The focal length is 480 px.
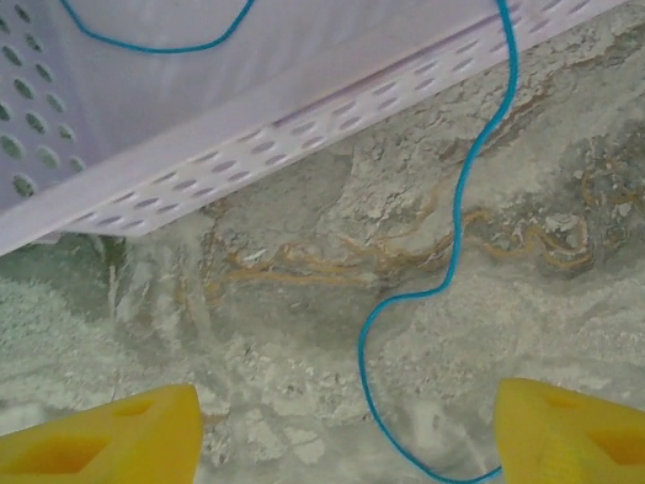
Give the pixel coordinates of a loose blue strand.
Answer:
(458, 212)

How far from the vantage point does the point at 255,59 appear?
202 mm

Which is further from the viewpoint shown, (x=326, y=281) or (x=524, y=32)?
(x=326, y=281)

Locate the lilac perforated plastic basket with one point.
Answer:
[353, 94]

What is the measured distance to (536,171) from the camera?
18.0 cm

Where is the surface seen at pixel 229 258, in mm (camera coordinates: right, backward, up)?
(-38, -199, -6)

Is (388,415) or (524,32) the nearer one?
(524,32)

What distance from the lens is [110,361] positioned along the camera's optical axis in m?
0.205

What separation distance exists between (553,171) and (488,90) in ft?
0.134

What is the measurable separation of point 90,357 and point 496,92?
0.654ft

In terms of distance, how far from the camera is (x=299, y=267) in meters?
0.194

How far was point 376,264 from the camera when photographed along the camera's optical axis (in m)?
0.188

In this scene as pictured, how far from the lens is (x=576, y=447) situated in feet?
0.213

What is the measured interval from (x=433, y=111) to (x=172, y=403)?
0.150 meters

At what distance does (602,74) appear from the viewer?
0.178m

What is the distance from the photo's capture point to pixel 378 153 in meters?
0.192

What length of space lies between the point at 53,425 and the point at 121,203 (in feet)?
0.305

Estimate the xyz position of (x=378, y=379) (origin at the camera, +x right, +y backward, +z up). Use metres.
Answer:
(0.021, -0.184, -0.052)
